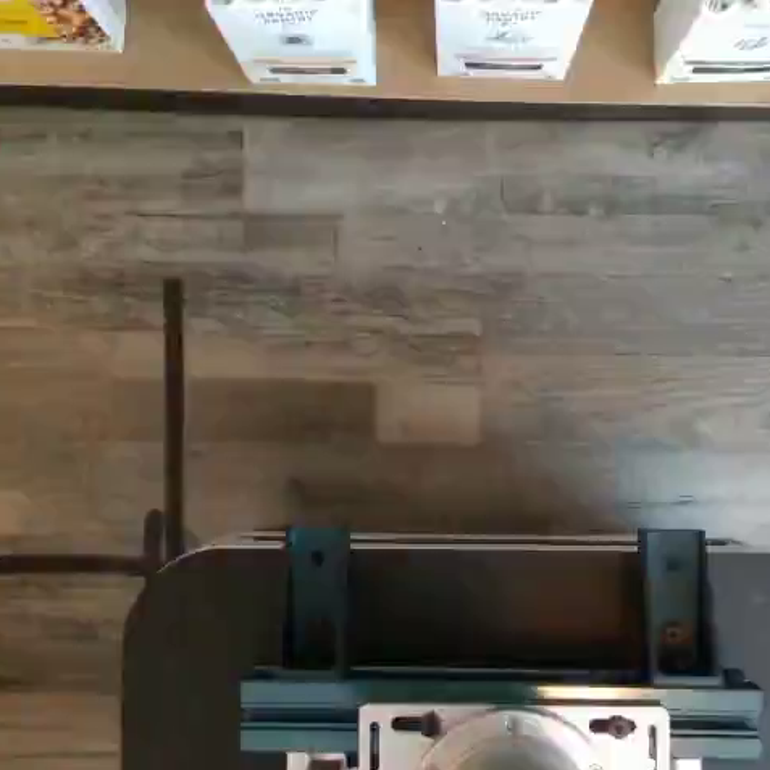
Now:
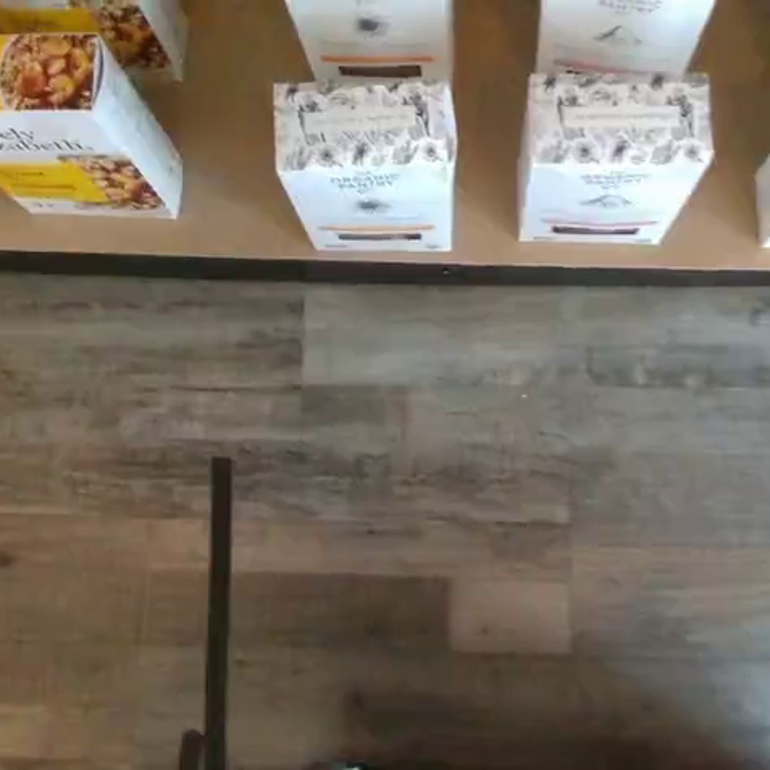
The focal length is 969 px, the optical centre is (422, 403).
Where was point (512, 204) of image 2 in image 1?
[431, 39]
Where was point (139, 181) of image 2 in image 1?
[85, 16]
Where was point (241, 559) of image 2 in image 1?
[194, 367]
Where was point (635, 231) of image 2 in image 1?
[539, 67]
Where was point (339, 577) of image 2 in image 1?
[280, 382]
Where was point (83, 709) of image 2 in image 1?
[60, 494]
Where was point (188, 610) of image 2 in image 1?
[148, 411]
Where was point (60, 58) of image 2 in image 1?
out of view
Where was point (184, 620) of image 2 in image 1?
[145, 419]
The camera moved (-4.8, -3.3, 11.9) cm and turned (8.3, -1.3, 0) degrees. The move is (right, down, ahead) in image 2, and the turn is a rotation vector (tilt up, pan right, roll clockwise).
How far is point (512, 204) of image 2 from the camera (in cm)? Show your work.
In image 1: (431, 39)
Lens distortion: small
Without the rotation = (431, 39) rotated by (-8.3, 1.3, 0) degrees = (452, 192)
Shift in x = 452 − 512 = -60 px
Pixels from centre = 452 − 422 = 30 px
Depth = (focal length × move right − pixels from centre × move ahead) ÷ shift = (969 × (-4.8) − 30 × 11.9) ÷ (-60) = (-4651.2 − 357) ÷ (-60) = -5008.2 ÷ (-60) = 83.5 cm
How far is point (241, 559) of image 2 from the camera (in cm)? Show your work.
In image 1: (194, 367)
Lens distortion: small
Without the rotation = (194, 367) rotated by (-8.3, 1.3, 0) degrees = (216, 508)
Shift in y = 508 − 559 = -51 px
Pixels from centre = 508 − 403 = 105 px
Depth = (focal length × move down − pixels from centre × move ahead) ÷ shift = (969 × (-3.3) − 105 × 11.9) ÷ (-51) = (-3197.7 − 1249.5) ÷ (-51) = -4447.2 ÷ (-51) = 87.2 cm
